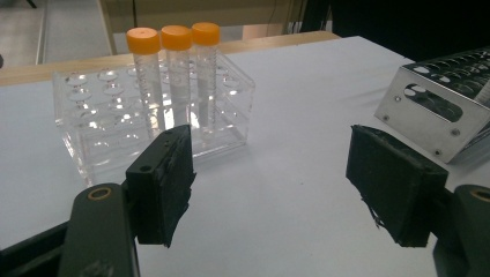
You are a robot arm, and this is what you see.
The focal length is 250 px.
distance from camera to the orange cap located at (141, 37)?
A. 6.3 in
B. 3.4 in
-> A. 6.3 in
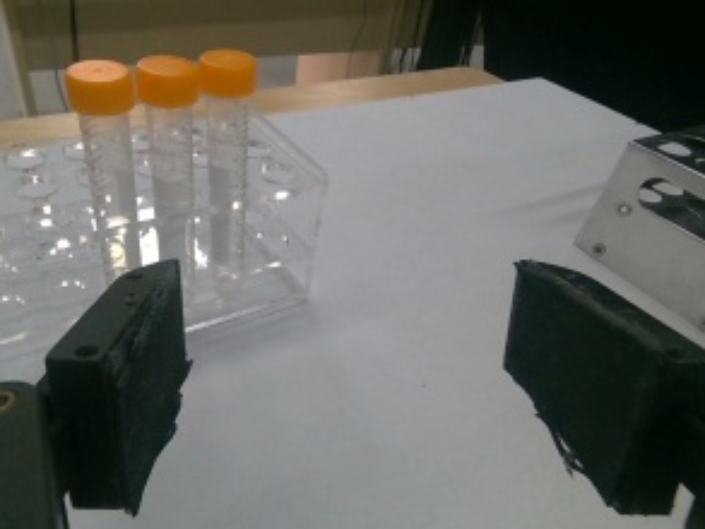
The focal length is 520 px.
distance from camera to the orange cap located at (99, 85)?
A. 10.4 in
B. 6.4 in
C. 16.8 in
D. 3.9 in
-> B. 6.4 in
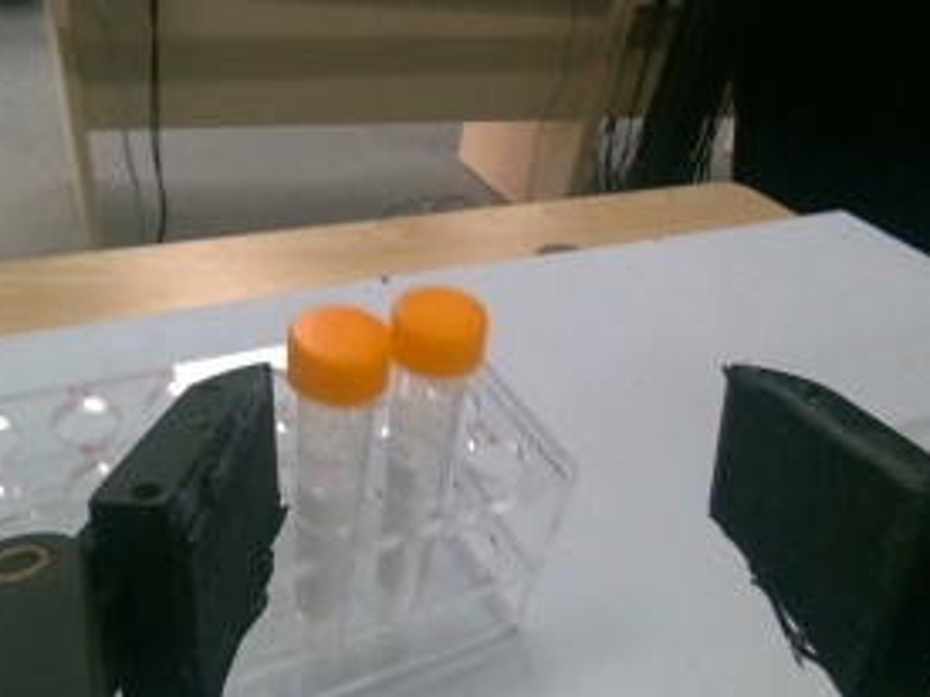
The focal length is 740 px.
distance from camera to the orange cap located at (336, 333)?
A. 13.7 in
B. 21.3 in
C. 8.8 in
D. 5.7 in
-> D. 5.7 in
